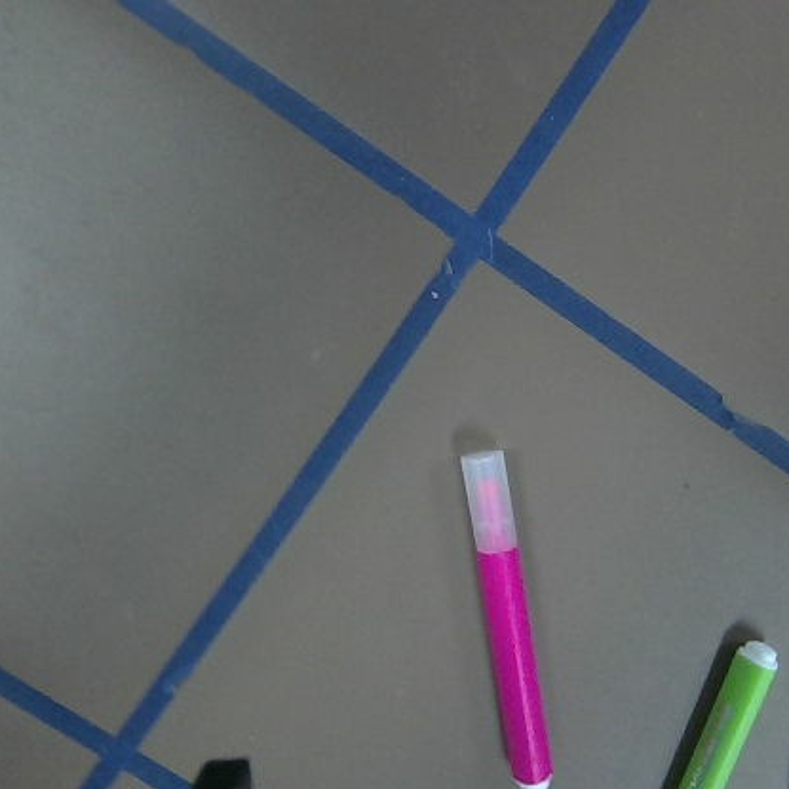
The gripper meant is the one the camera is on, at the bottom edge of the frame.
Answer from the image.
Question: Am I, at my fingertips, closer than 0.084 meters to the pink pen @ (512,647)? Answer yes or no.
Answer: No

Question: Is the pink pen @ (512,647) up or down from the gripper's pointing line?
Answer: Down

